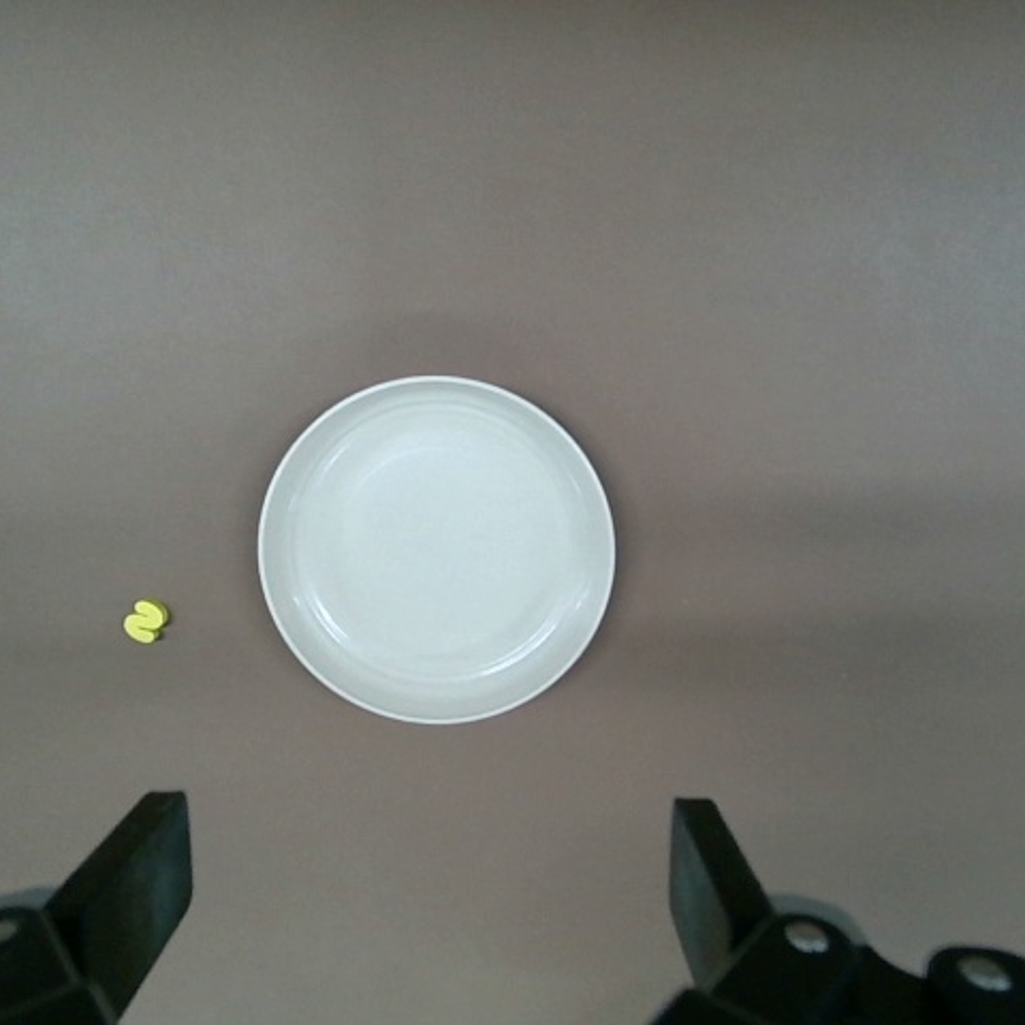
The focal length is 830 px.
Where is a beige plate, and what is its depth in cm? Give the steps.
Position in the image: (434, 549)
Edge pixels: (257, 549), (616, 549)
Span in the image = 616 - 257 = 359 px
Actual span: about 19.9 cm
Depth = focal length * actual span / span in the image = 830 * 19.9 / 359 = 46.0 cm
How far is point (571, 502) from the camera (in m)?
0.47
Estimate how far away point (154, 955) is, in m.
0.14
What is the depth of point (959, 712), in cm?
49.8
